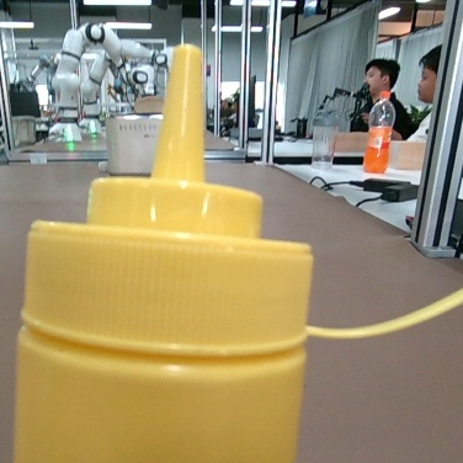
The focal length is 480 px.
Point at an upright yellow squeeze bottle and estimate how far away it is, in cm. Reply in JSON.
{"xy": [166, 371], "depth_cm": 8.1}
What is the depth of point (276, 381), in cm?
8.9
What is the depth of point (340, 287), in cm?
55.2
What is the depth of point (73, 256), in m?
0.083
